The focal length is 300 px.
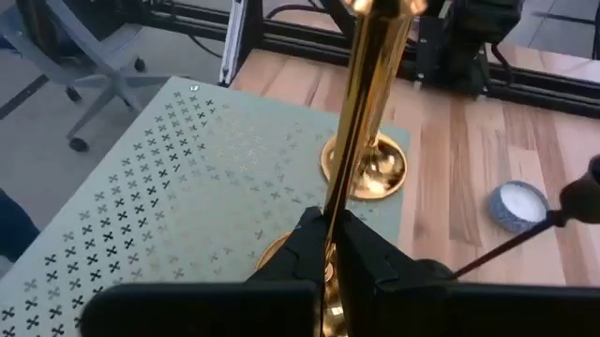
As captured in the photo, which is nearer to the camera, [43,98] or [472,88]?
[472,88]

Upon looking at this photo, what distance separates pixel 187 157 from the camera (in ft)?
0.784

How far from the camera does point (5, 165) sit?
1.370 m

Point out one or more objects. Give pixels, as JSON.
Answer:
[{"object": "gripped stem", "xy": [361, 111]}]

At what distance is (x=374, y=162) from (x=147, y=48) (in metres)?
2.093

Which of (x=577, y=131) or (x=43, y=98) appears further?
(x=43, y=98)

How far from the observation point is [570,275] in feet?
1.141

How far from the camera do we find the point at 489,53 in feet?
1.849

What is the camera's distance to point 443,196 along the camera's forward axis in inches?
15.89

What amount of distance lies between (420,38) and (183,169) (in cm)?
52.1

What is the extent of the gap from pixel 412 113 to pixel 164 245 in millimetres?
424

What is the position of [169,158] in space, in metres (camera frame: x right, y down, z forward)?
(-0.103, -0.009, 0.237)

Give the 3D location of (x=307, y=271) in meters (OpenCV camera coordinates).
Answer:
(0.001, 0.021, 0.062)

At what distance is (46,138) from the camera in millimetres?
1463

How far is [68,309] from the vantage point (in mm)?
174

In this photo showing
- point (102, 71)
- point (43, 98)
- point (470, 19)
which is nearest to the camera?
point (470, 19)

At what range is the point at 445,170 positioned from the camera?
428mm

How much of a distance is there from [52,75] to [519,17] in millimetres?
1396
